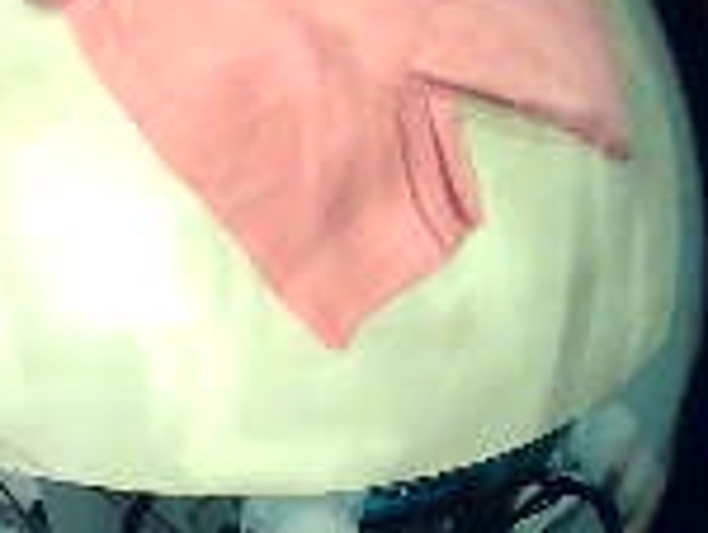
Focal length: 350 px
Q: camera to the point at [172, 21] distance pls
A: 0.172 m
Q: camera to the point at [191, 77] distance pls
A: 0.188 m
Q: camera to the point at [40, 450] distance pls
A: 0.209 m
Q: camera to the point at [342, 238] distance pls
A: 0.248 m
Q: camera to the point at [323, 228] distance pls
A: 0.241 m
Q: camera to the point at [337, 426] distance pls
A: 0.291 m
